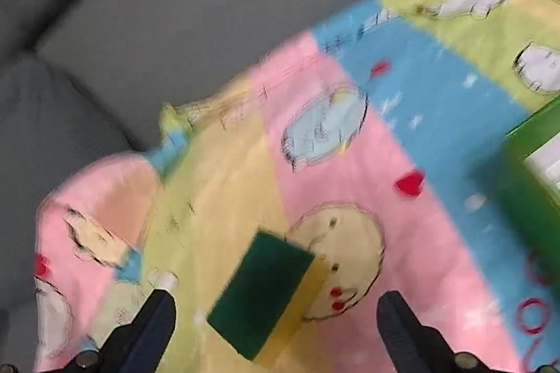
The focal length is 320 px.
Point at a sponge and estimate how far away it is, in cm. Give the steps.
Position in the image: (266, 297)
Opposite edges: (236, 351), (299, 244)
Size in pixels = √((299 - 236)² + (351 - 244)²) = 124 px
True size ≈ 8.8 cm
Depth = focal length × true size / size in pixels = 320 × 8.8 / 124 = 22.7 cm
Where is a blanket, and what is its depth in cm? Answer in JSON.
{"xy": [406, 131], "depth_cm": 25.1}
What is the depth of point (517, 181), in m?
0.137
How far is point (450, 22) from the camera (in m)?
0.287
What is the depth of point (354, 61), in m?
0.342
